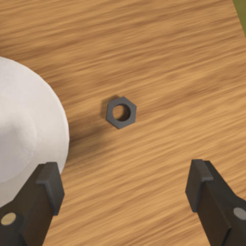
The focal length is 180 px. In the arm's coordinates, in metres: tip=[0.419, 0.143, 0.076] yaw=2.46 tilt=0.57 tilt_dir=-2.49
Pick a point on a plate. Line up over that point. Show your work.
Plate: pixel (12, 131)
Going straight down, the gripper lands at: (109, 154)
Error right in the image ≈ -0.103 m
Error up in the image ≈ 0.028 m
Image right, in the arm's axes = (cos(yaw), sin(yaw)) = (cos(2.46), sin(2.46)) = (-0.777, 0.630)
Image up, in the arm's axes = (-sin(yaw), cos(yaw)) = (-0.630, -0.777)
Move = error right * image right + error up * image up = -0.103 * (-0.777, 0.630) + 0.028 * (-0.630, -0.777) = (0.062, -0.087) m
Target = tip + move = (0.419, 0.143) + (0.062, -0.087) = (0.481, 0.056) m
Distance to move = sqrt(0.062^2 + (-0.087)^2) = 0.107 m
Already lined up (within 0.02 m)? 0.107 >= 0.02, so no
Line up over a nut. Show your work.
Nut: pixel (128, 107)
Going straight down, the gripper lands at: (109, 154)
Error right in the image ≈ 0.021 m
Error up in the image ≈ 0.053 m
Image right, in the arm's axes = (cos(yaw), sin(yaw)) = (cos(2.46), sin(2.46)) = (-0.777, 0.630)
Image up, in the arm's axes = (-sin(yaw), cos(yaw)) = (-0.630, -0.777)
Move = error right * image right + error up * image up = 0.021 * (-0.777, 0.630) + 0.053 * (-0.630, -0.777) = (-0.050, -0.028) m
Target = tip + move = (0.419, 0.143) + (-0.050, -0.028) = (0.369, 0.115) m
Distance to move = sqrt((-0.050)^2 + (-0.028)^2) = 0.057 m
Already lined up (within 0.02 m)? 0.057 >= 0.02, so no
